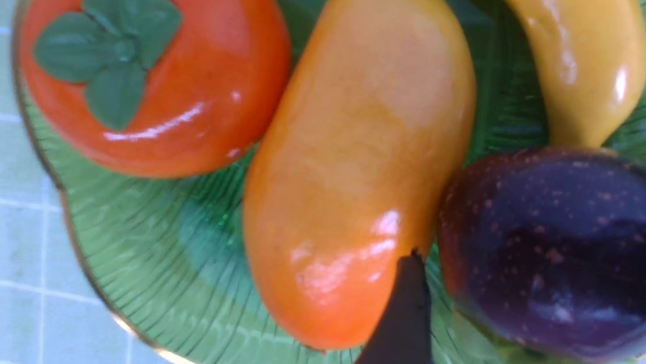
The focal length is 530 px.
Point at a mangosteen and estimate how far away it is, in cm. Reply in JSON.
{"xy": [564, 251], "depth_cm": 10.6}
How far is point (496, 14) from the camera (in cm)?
18.6
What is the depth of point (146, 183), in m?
0.22
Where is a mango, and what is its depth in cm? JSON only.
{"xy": [355, 152], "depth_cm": 13.9}
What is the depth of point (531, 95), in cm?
18.5
